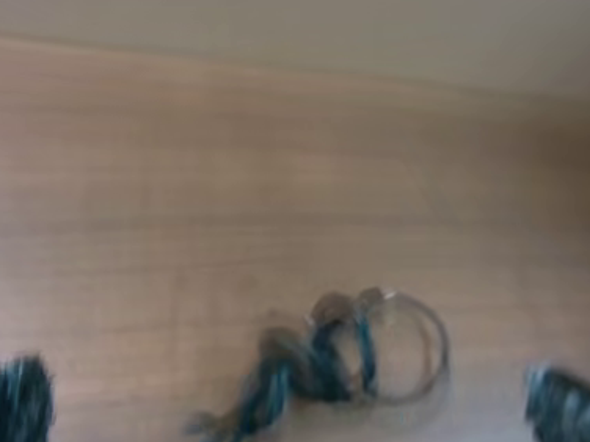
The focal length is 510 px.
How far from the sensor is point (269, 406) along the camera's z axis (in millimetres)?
403

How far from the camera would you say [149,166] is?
1.644ft

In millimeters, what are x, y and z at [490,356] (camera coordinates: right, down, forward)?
(188, 131, 491)

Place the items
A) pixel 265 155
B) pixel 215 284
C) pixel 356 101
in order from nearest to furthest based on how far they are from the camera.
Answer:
pixel 215 284, pixel 265 155, pixel 356 101

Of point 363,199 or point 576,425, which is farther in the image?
point 363,199

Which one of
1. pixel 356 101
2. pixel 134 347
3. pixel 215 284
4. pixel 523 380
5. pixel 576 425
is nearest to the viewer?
pixel 576 425

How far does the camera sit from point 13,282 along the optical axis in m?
0.40

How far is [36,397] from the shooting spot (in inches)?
3.55

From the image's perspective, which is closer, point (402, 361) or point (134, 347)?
point (134, 347)

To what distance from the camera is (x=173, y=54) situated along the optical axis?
1.929 feet

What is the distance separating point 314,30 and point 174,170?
241mm

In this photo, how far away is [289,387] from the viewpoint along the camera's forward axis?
418 mm

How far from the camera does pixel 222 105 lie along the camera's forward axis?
57.6 cm

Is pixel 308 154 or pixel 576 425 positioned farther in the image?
pixel 308 154

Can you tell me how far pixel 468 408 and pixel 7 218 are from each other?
433mm

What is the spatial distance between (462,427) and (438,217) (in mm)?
226

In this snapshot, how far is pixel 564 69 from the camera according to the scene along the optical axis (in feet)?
2.35

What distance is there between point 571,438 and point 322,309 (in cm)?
38.8

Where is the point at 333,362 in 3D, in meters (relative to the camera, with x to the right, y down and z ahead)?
(0.033, 0.121, 0.440)

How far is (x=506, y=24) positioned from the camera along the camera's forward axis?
0.63 metres

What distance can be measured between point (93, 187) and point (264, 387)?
239 mm

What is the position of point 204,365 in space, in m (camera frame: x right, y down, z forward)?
(-0.072, 0.116, 0.411)

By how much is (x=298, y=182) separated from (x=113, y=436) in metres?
0.30
